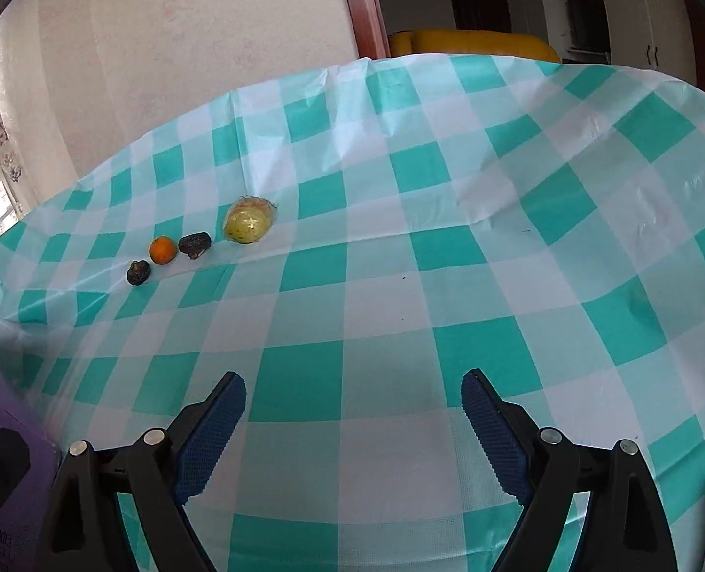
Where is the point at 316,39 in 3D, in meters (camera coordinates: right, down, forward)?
(-0.087, -0.587, 0.535)

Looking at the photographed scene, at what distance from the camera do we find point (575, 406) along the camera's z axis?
12.4 centimetres

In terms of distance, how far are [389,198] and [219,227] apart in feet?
0.71

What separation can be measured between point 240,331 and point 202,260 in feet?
0.48

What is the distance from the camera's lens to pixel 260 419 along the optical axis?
6.35 inches

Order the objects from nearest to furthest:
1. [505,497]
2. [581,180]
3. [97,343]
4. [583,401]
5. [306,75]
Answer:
[505,497], [583,401], [581,180], [97,343], [306,75]

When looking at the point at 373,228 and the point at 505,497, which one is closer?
the point at 505,497

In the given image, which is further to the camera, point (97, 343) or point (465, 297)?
point (97, 343)

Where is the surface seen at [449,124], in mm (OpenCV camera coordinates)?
(110, -186, 298)

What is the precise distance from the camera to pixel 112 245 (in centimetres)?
34.6

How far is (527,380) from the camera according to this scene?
0.14m

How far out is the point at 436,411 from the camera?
0.14 m

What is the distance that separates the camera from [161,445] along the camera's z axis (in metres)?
0.06

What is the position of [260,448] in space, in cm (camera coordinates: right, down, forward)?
(-5.2, 9.1, 14.7)

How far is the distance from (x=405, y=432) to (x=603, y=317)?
0.16 meters

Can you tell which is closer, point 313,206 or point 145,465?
point 145,465

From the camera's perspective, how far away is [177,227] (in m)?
0.37

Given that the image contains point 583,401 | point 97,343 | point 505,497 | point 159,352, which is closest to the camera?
point 505,497

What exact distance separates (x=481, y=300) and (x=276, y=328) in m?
0.15

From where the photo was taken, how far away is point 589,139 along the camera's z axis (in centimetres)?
16.6

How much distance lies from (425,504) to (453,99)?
0.39 m

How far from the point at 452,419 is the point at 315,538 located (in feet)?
0.30

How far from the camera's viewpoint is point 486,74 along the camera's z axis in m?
0.28
